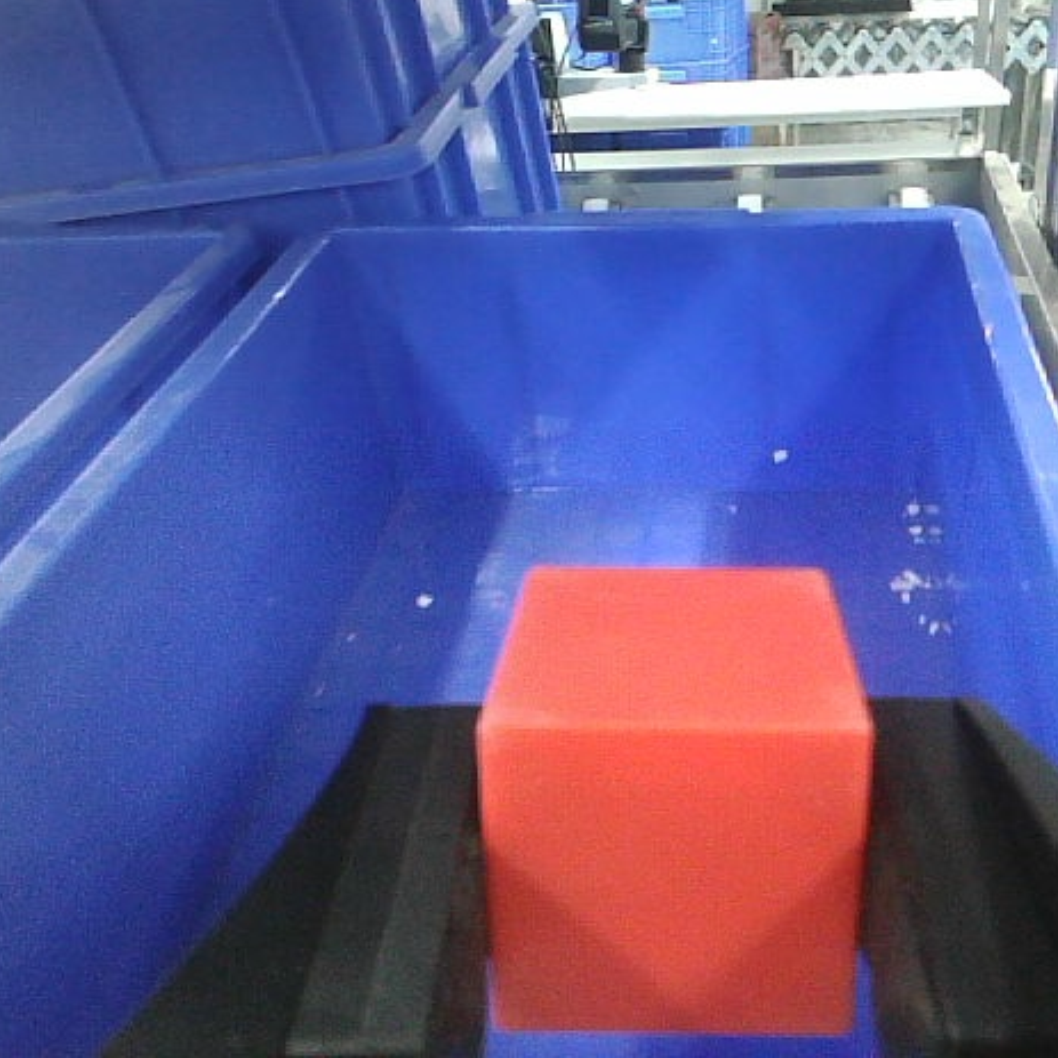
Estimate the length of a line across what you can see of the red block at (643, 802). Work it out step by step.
Actual span: about 3.5 cm
Endpoints: (481, 802), (869, 802)
Apparent span = 869 - 481 = 388 px
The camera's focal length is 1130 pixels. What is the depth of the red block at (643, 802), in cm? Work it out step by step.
Depth = focal length * actual span / apparent span = 1130 * 3.5 / 388 = 10.2 cm
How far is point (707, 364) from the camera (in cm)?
60.5
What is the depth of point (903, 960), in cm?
8.7
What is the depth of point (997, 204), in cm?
92.3
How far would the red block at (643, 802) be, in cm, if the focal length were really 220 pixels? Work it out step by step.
Depth = focal length * actual span / apparent span = 220 * 3.5 / 388 = 2.0 cm
